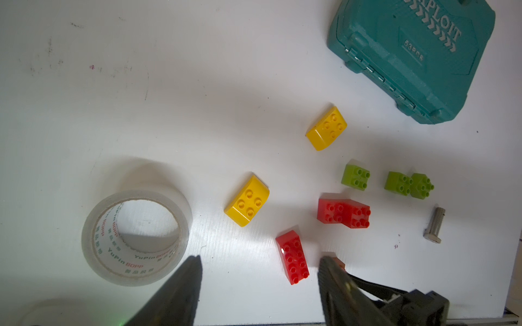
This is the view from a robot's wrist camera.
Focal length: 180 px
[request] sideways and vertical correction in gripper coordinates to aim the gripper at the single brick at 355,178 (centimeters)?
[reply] right by 14.6 cm / down by 5.9 cm
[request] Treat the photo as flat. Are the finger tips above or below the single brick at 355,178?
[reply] below
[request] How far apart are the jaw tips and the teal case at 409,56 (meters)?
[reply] 0.321 m
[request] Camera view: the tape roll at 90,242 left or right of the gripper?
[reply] left
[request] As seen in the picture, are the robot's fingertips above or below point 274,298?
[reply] above
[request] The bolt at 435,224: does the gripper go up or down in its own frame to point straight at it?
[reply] down
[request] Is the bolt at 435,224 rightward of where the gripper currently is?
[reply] yes
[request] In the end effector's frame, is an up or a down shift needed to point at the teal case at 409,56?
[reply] up
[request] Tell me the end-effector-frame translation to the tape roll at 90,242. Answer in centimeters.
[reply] left by 15.9 cm / down by 5.0 cm / forward by 5.8 cm
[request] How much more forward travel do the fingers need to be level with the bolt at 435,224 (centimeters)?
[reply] 20.1 cm
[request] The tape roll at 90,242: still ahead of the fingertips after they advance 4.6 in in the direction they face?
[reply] no
